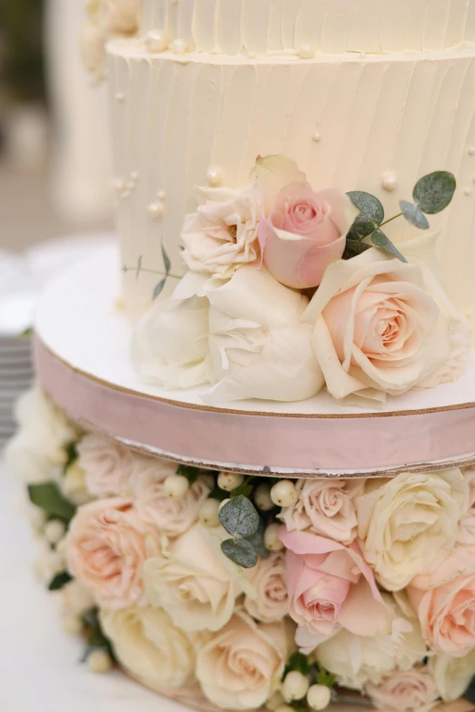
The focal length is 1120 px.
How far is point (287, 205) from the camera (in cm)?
49.6
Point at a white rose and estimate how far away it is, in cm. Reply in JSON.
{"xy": [379, 325], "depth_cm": 48.9}
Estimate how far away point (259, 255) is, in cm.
50.9
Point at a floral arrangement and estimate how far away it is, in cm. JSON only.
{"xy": [302, 295], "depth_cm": 52.5}
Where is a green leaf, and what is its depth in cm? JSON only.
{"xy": [51, 501], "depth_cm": 62.7}
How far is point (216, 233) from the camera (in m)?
0.52
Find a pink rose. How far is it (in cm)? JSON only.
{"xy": [299, 224], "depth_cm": 49.1}
